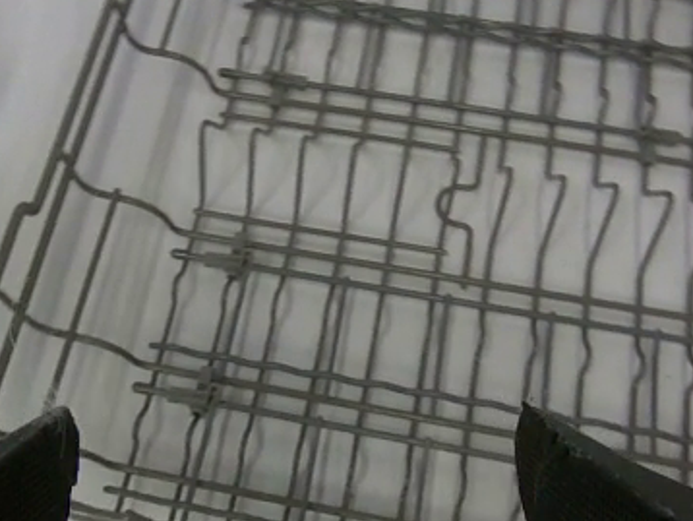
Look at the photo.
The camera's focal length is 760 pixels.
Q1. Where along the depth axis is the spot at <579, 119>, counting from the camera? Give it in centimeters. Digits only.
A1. 49.0

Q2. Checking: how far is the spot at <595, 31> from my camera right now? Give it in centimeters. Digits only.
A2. 51.7

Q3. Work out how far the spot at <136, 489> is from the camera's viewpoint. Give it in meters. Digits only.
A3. 0.388

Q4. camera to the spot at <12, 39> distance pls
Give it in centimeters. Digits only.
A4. 51.1

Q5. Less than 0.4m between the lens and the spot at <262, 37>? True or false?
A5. false

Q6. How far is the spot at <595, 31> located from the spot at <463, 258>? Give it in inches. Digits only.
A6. 7.4

